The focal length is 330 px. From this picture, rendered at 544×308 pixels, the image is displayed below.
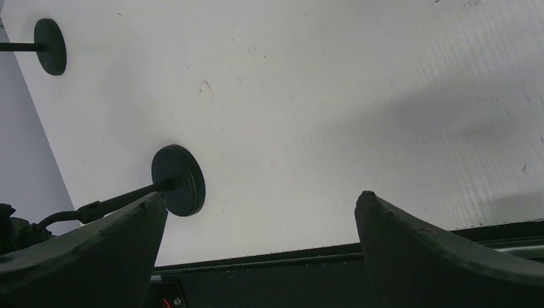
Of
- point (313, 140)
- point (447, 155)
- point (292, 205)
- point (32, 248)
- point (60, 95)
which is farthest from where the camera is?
point (60, 95)

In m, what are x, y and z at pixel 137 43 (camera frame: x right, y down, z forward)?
(-0.202, -0.166, 0.486)

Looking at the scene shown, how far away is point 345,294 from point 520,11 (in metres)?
0.301

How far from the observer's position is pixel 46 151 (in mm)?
843

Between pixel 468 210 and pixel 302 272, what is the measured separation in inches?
7.90

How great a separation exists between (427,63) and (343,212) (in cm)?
16.1

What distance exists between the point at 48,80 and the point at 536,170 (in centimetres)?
86.8

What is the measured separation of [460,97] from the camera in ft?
0.833

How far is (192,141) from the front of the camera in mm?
461

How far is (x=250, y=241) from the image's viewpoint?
438 mm

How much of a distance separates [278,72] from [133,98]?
293mm

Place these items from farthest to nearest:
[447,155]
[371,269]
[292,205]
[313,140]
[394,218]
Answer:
[292,205], [313,140], [447,155], [371,269], [394,218]

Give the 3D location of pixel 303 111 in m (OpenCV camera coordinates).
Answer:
(0.032, -0.044, 0.341)

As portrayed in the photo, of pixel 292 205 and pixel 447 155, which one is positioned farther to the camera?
pixel 292 205

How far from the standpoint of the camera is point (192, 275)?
0.543m

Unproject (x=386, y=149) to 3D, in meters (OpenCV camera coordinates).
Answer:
(0.104, -0.004, 0.298)

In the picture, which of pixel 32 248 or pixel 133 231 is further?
pixel 133 231

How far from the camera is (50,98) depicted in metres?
0.741

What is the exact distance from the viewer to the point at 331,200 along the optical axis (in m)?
0.346

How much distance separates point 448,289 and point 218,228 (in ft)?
1.381

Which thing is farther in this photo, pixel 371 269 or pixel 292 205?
pixel 292 205

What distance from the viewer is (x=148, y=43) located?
18.52 inches

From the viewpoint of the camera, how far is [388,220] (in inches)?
4.35
